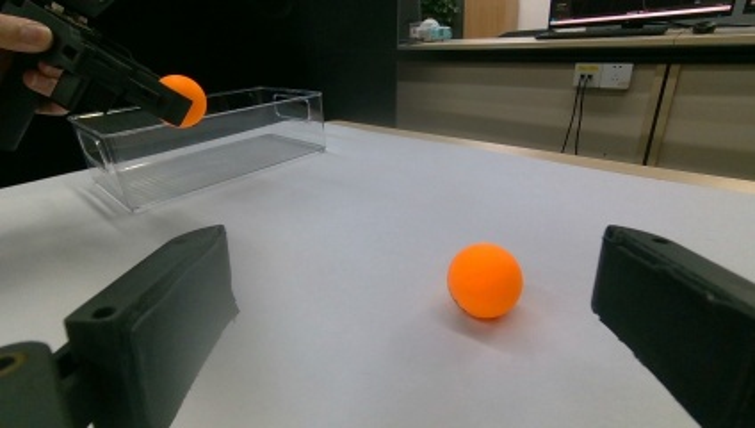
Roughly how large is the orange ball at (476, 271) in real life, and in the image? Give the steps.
True size ≈ 3.7 cm
Edges: (458, 253), (511, 306)
Size in the image = √((511 − 458)² + (306 − 253)²) = 75 px
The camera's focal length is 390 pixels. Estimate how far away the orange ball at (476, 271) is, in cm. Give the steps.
Distance = focal length × true size ÷ size in the image = 390 × 3.7 ÷ 75 = 19.2 cm
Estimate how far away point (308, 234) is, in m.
0.314
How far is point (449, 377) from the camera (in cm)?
18.0
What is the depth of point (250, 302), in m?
0.240
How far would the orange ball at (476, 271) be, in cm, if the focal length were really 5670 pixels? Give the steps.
Distance = focal length × true size ÷ size in the image = 5670 × 3.7 ÷ 75 = 279.7 cm
